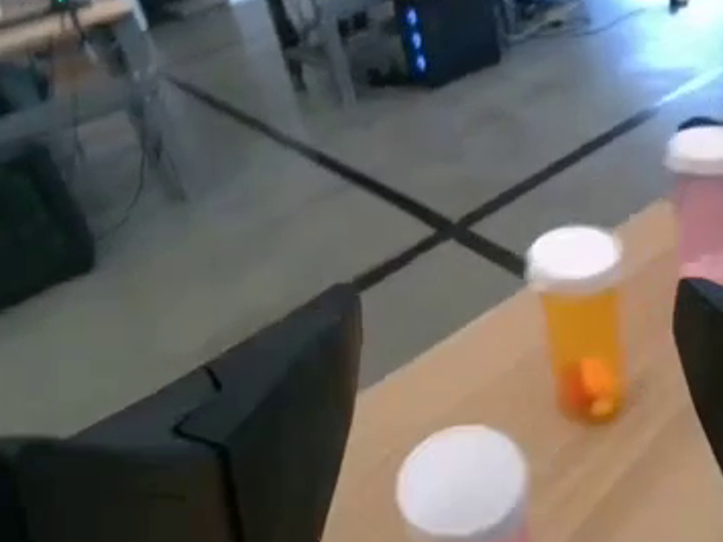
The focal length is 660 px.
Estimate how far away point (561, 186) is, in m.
2.22
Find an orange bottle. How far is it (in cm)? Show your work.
Pixel: (575, 322)
Edges: (546, 325), (622, 322)
Apparent span = √((622 - 546)² + (325 - 322)²) = 76 px
Physical span ≈ 2.3 cm
Distance from the camera = focal length × physical span / apparent span = 660 × 2.3 / 76 = 20.0 cm
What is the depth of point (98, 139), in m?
3.49
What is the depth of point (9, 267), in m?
2.21
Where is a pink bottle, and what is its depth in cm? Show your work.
Pixel: (461, 485)
Edges: (396, 490), (526, 490)
Apparent span = 526 - 396 = 130 px
Physical span ≈ 2.6 cm
Distance from the camera = focal length × physical span / apparent span = 660 × 2.6 / 130 = 13.2 cm
